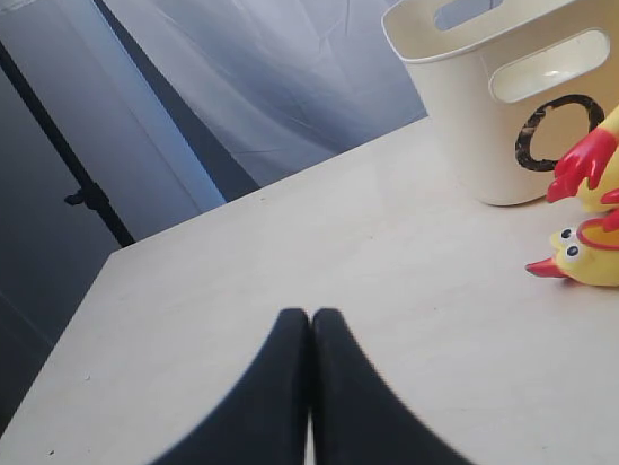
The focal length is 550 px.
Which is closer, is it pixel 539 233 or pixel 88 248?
pixel 539 233

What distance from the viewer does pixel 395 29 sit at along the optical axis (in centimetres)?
55.2

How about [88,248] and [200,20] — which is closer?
[200,20]

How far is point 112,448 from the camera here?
0.445 metres

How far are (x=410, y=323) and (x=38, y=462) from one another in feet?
1.083

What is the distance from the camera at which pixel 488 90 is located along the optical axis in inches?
15.11

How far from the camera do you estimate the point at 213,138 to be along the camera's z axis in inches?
39.97

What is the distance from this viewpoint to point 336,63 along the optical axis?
806 mm

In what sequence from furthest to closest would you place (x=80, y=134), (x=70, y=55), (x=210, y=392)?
(x=80, y=134) → (x=70, y=55) → (x=210, y=392)

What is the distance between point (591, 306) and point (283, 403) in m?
0.316

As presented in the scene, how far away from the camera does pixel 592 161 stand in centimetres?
31.6

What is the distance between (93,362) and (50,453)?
0.102 m

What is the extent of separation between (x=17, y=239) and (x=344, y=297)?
93.9 cm

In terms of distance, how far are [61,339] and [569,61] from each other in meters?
0.629

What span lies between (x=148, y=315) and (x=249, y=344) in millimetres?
169

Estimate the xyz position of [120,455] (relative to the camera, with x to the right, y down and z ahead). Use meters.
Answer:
(-0.143, 0.168, 0.434)

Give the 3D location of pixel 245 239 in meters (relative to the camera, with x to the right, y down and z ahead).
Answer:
(-0.072, 0.008, 0.625)

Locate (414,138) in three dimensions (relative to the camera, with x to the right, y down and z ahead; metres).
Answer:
(0.120, -0.108, 0.632)

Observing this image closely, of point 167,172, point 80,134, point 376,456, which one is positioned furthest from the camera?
point 167,172

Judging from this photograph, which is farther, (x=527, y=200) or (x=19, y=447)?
(x=19, y=447)

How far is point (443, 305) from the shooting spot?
401mm

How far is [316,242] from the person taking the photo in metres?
0.550

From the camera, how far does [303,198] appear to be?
639 millimetres
